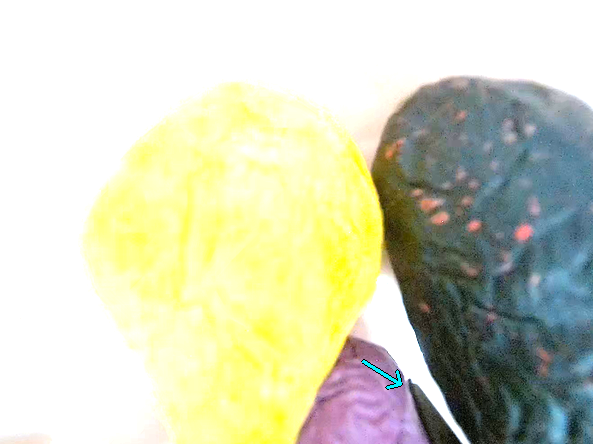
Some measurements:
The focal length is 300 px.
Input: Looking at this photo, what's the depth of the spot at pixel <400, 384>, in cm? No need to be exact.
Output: Roughly 8 cm.
